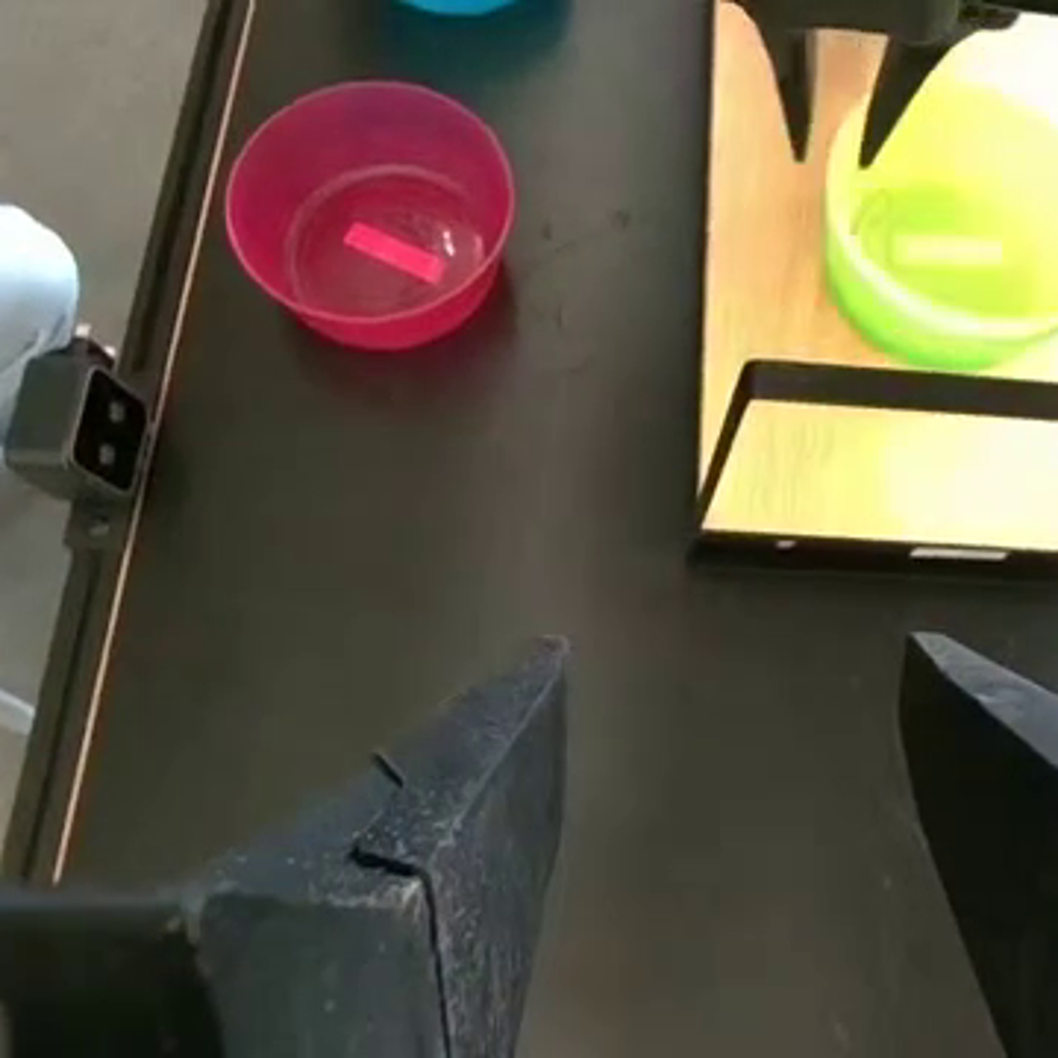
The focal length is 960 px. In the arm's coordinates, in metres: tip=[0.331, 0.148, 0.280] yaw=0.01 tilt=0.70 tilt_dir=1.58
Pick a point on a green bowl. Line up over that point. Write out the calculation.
Green bowl: at (977, 224)
Spot straight below the gripper: (695, 819)
Gap right in the picture ≈ 0.119 m
Gap up in the picture ≈ 0.240 m
Picture right, in the arm's axes = (cos(yaw), sin(yaw)) = (cos(0.01), sin(0.01)) = (1.000, 0.010)
Picture up, in the arm's axes = (-sin(yaw), cos(yaw)) = (-0.010, 1.000)
Move = gap right · picture right + gap up · picture up = 0.119 · (1.000, 0.010) + 0.240 · (-0.010, 1.000) = (0.117, 0.241) m
New position = tip + move = (0.331, 0.148) + (0.117, 0.241) = (0.448, 0.389) m
Distance to move = √(0.117² + 0.241²) = 0.268 m
Lined up before moving (within 0.02 m)? 0.268 ≥ 0.02, so no
